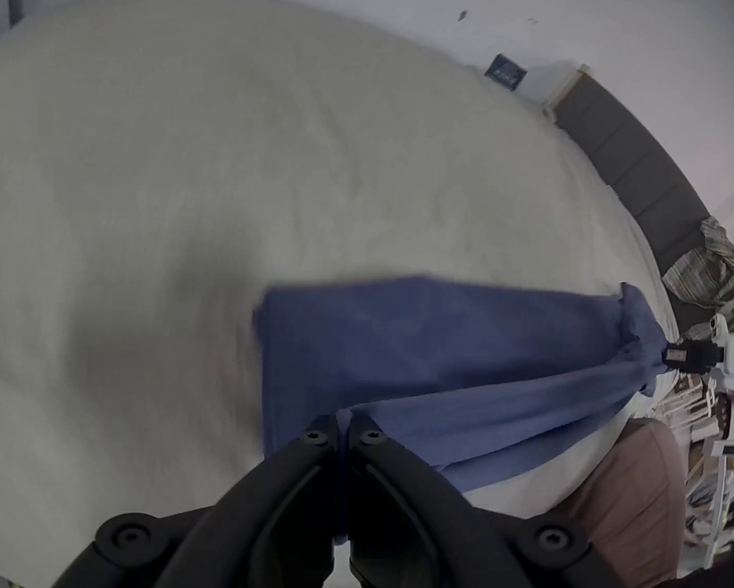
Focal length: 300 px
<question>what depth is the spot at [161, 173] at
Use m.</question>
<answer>Approximately 0.166m</answer>
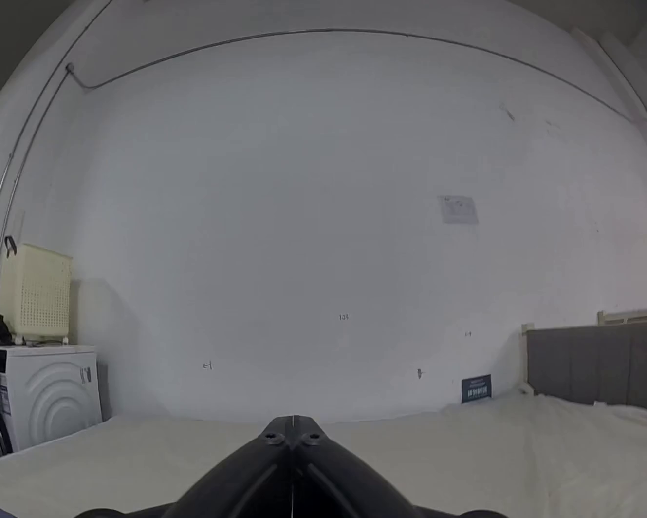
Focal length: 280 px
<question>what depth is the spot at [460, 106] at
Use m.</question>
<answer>Approximately 1.600m</answer>
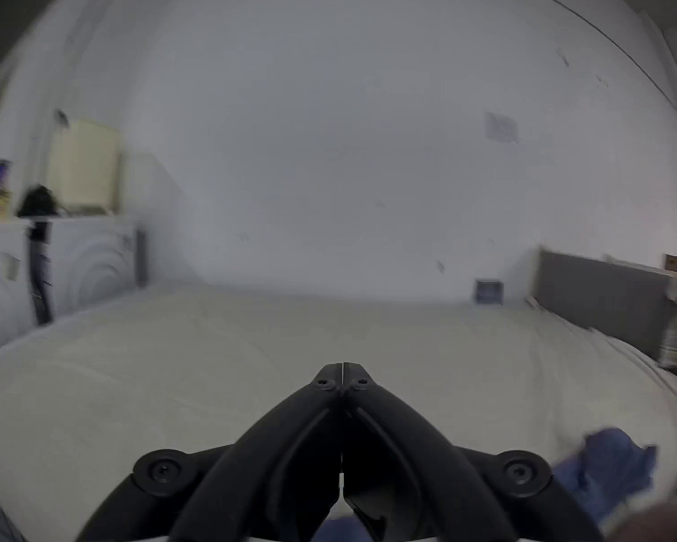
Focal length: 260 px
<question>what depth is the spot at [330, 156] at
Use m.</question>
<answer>Approximately 1.123m</answer>
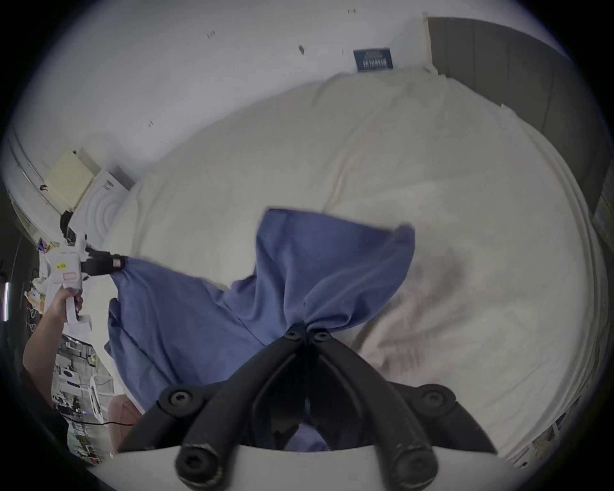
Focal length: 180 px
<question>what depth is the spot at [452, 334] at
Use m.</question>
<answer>Approximately 0.113m</answer>
